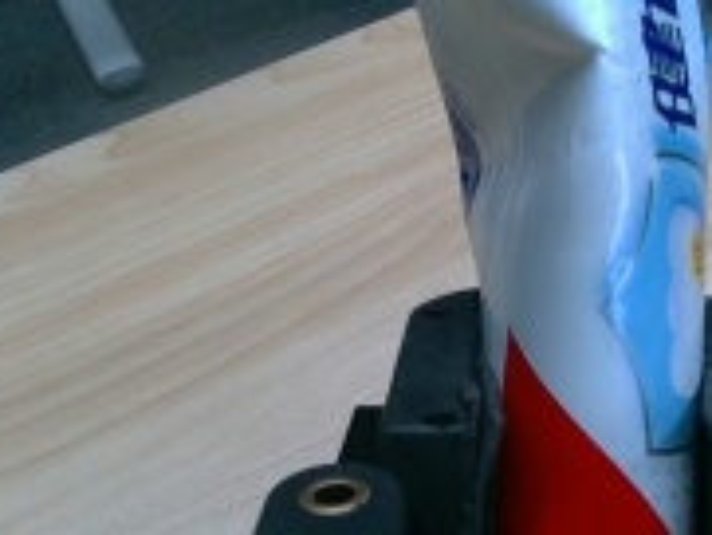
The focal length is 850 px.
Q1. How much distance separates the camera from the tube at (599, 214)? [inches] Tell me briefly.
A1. The tube at (599, 214) sits about 3.2 inches away.

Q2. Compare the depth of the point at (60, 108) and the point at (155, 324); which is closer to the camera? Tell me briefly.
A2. The point at (155, 324), I think.

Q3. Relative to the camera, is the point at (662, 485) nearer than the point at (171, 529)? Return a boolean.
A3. True

